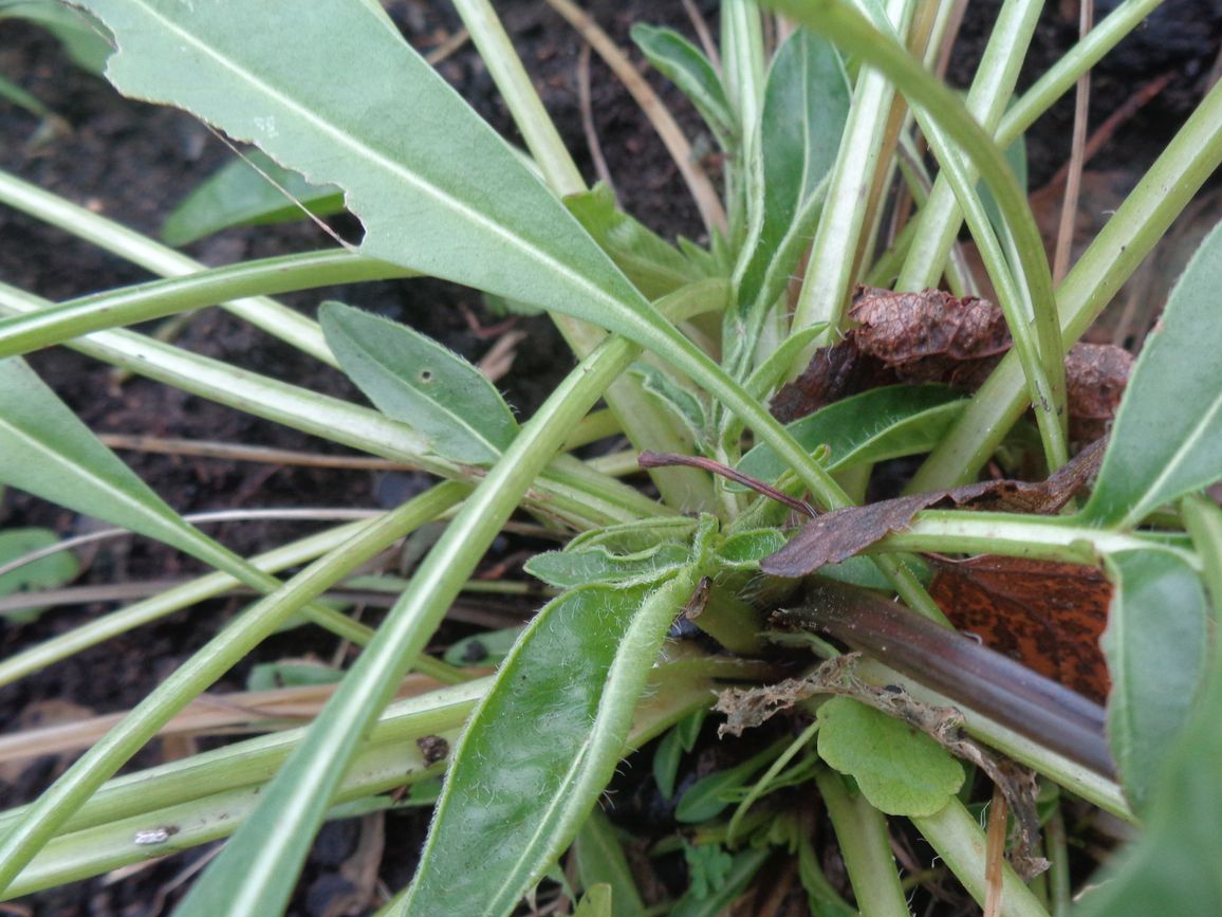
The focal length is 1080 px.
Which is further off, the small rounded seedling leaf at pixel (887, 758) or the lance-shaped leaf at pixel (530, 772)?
small rounded seedling leaf

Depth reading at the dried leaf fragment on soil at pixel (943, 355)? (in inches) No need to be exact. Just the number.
6

